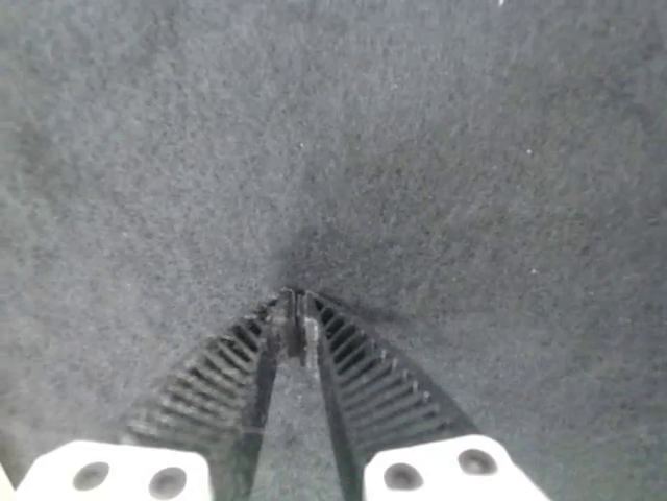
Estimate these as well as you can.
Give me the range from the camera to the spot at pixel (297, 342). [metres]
0.115

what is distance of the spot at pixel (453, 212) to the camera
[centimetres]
10.9

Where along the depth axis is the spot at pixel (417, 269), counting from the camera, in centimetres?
11.3

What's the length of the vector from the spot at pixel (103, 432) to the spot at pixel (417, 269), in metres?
0.099

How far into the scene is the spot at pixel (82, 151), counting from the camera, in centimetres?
11.0

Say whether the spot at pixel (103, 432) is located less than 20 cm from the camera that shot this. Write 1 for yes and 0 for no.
1

